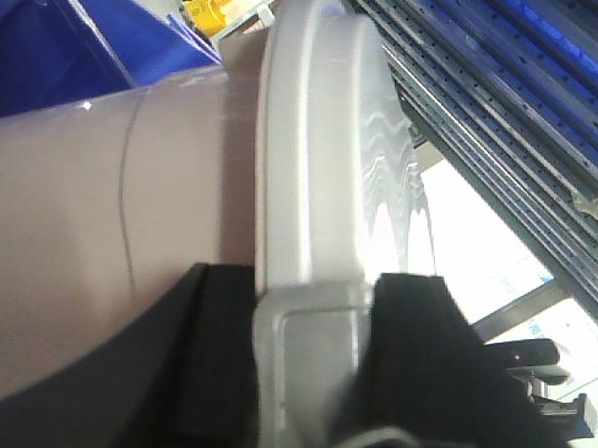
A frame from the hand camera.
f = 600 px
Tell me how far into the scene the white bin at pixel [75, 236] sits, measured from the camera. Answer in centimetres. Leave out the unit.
13.7
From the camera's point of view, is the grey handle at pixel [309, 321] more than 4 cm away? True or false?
true
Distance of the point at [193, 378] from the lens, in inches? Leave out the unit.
3.3
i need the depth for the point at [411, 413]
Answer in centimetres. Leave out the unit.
7.8
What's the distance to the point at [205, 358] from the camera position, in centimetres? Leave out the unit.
8.8
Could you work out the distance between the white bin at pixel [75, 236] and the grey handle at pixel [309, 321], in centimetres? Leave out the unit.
6.9
